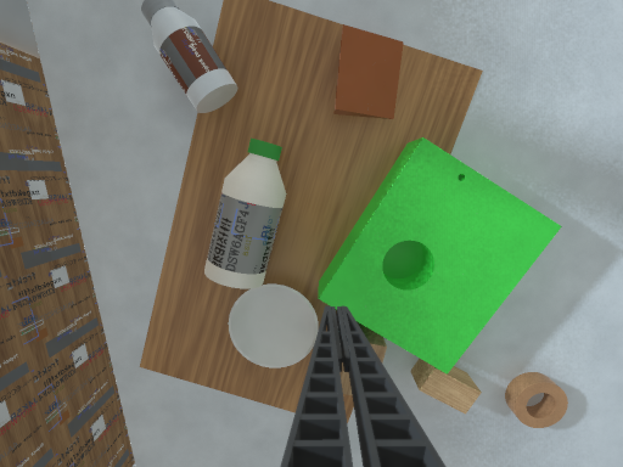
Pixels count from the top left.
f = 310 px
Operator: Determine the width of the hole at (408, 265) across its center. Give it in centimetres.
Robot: Approx. 5cm.
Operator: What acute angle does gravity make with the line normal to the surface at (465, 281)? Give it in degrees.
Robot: Approx. 0 deg.
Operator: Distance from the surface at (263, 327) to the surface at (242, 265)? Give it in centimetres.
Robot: Approx. 10cm.
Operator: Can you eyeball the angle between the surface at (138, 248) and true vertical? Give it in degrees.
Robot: Approx. 90 deg.
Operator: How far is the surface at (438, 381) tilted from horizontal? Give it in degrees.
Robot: Approx. 0 deg.
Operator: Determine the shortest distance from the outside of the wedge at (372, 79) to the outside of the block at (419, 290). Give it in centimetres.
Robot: Approx. 3cm.
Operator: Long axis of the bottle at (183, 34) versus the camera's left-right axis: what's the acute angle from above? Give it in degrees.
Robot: Approx. 58 deg.
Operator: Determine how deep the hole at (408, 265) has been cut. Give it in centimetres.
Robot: Approx. 3cm.
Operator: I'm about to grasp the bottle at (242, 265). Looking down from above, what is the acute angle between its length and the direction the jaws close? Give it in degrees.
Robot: Approx. 75 deg.
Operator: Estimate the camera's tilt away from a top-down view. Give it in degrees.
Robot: Approx. 11 deg.
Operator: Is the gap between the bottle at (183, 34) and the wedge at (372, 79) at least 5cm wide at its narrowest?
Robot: Yes.
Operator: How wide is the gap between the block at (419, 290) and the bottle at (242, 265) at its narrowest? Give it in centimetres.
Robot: Approx. 6cm.
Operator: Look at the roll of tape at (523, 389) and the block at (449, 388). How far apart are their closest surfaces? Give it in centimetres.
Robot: Approx. 5cm.
